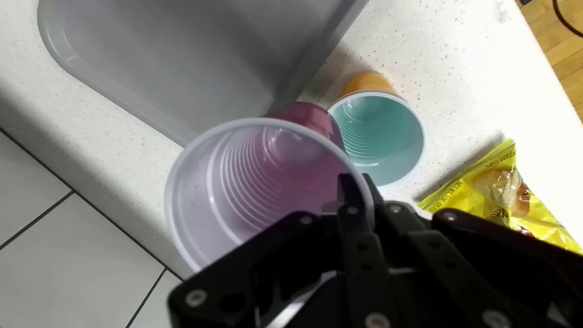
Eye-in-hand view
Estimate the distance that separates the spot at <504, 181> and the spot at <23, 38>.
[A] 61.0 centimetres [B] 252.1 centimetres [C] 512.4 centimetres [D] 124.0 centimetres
[A]
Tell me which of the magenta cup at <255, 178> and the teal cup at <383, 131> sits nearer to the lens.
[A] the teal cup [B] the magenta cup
[B]
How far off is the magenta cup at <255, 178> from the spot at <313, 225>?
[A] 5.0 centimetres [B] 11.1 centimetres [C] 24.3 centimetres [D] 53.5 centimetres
[B]
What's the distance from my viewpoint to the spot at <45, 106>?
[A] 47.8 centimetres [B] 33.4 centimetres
[A]
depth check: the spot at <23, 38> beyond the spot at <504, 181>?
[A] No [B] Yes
[B]
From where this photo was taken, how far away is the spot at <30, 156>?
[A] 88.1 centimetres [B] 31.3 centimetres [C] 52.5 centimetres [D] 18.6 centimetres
[C]
